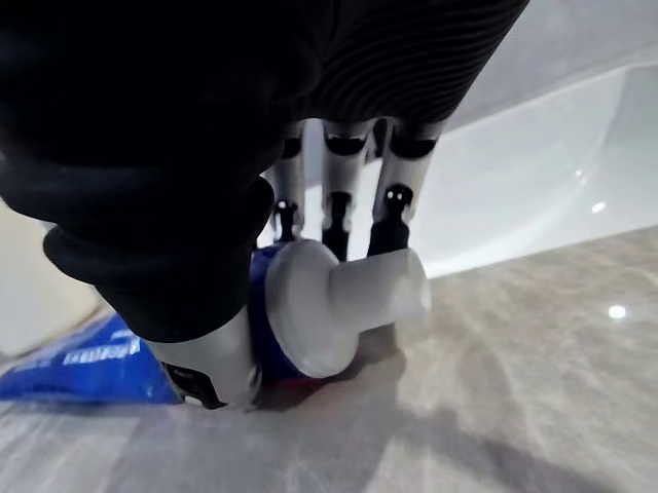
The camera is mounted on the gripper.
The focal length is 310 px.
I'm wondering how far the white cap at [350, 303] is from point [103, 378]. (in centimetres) 9.8 centimetres
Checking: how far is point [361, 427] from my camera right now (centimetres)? 8.1 centimetres
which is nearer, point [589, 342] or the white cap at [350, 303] Point [589, 342]
